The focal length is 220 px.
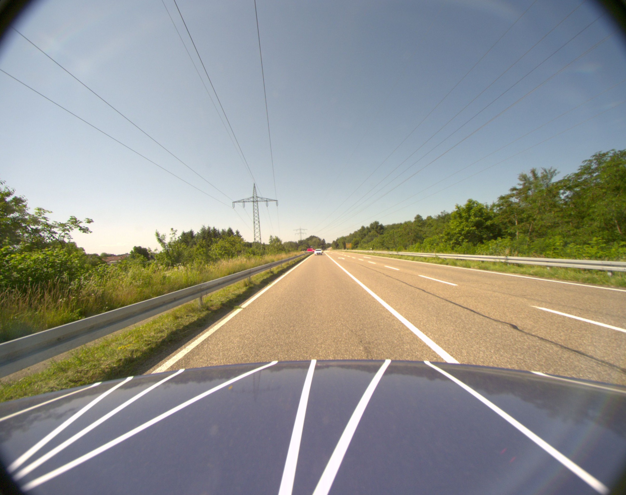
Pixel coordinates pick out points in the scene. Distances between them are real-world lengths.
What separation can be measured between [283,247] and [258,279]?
43.6 meters

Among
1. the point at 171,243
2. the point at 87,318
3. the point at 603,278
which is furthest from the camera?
the point at 171,243

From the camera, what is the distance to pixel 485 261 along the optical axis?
42.7 feet

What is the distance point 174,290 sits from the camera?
9417 millimetres

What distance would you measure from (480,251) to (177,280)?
2103 cm

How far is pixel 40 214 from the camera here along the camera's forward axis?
11.5 meters

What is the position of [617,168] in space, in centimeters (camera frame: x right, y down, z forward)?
(1836, -494, 1331)

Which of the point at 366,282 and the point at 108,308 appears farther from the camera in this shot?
the point at 366,282

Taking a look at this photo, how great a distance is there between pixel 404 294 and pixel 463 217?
2226 cm

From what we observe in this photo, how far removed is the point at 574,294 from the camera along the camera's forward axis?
6.59 metres

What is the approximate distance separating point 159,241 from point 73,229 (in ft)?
43.9

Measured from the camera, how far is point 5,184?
10.3m

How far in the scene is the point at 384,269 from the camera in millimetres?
15297

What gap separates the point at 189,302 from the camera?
5.03 m

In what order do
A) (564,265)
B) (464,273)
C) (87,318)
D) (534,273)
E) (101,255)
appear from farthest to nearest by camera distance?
(101,255) → (464,273) → (534,273) → (564,265) → (87,318)

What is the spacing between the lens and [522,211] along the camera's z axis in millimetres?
21054

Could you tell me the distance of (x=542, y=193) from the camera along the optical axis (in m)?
18.1

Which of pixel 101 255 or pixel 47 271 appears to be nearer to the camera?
pixel 47 271

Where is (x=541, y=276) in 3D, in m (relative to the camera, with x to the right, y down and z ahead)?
(9.53, 1.13, 9.21)

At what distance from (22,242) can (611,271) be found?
21292mm

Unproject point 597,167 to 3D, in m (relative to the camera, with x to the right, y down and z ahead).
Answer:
(19.52, -5.69, 15.16)

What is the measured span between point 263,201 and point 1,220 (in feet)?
221
